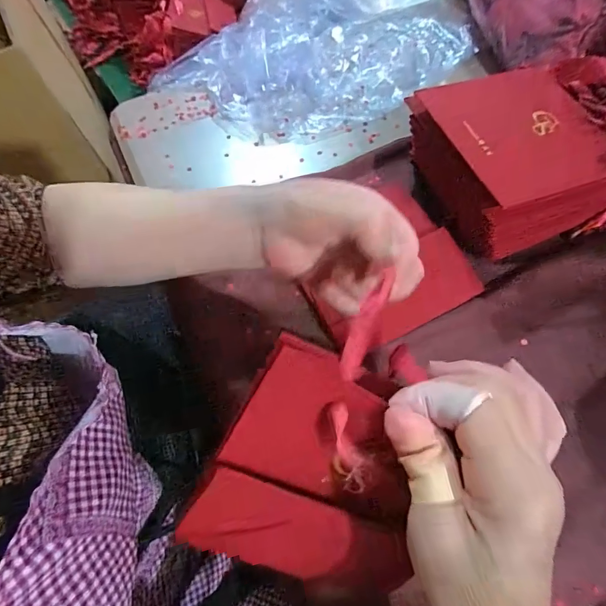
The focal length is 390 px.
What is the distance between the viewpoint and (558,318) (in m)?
0.326

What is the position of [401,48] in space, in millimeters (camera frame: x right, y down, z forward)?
(121, -309, 482)

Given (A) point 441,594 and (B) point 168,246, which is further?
(B) point 168,246

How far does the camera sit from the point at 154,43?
0.844 metres

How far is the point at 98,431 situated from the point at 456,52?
54.7 centimetres

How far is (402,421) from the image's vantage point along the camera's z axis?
0.572 feet

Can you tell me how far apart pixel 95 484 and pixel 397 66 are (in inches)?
19.99

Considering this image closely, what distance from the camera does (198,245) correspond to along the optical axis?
297 mm

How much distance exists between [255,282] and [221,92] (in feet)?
0.817

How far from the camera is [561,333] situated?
0.321 m

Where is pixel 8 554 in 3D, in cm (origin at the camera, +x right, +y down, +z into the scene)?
(-13.5, 11.6, 17.8)

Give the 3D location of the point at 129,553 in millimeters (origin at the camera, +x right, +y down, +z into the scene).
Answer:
(-111, 161, 246)

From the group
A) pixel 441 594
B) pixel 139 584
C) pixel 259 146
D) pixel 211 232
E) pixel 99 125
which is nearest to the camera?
pixel 441 594

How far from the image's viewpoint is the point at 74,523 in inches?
8.30

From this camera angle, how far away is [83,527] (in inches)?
8.40

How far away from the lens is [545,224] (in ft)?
1.097

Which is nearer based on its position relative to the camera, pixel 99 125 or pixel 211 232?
pixel 211 232

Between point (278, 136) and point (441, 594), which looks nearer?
point (441, 594)

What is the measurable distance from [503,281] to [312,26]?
41.0 centimetres

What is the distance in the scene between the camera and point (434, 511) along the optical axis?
15.8cm

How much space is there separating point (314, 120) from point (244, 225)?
0.752 feet

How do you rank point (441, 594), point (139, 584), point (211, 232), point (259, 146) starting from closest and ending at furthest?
1. point (441, 594)
2. point (211, 232)
3. point (139, 584)
4. point (259, 146)

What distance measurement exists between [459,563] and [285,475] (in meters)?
0.094
